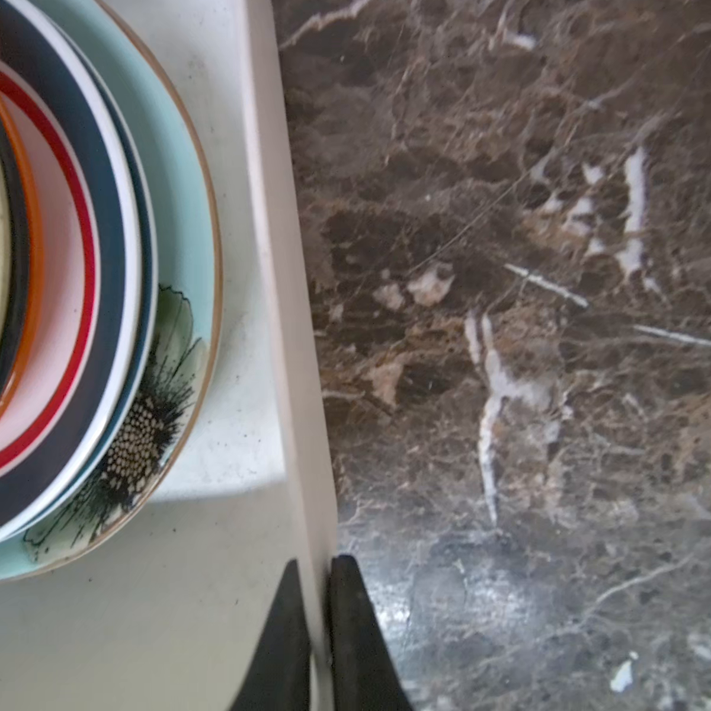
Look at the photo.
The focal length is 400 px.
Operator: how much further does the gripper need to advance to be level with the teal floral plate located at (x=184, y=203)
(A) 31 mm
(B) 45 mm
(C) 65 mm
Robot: C
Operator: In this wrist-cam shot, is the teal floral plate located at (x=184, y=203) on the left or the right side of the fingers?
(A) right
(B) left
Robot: B
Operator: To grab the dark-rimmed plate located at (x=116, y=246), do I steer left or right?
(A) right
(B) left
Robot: B
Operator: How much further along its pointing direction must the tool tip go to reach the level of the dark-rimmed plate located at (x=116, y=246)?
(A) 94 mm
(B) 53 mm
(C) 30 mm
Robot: B
